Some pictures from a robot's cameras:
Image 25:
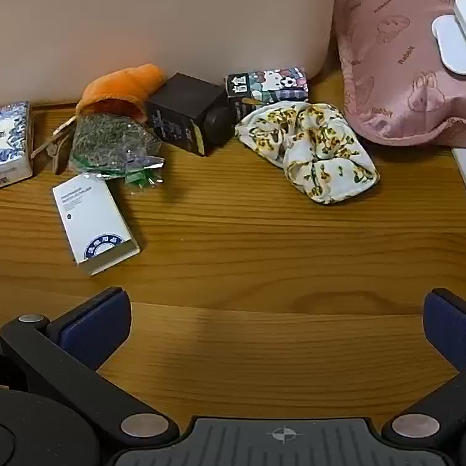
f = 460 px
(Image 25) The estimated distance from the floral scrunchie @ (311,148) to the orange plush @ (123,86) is 5 inches.
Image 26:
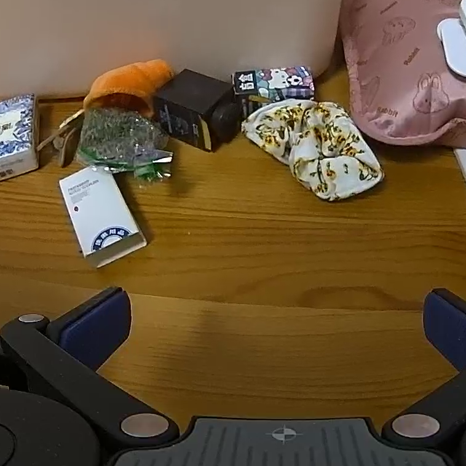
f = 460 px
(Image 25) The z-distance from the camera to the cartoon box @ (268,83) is 11 inches.
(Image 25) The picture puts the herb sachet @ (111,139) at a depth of 10 inches.
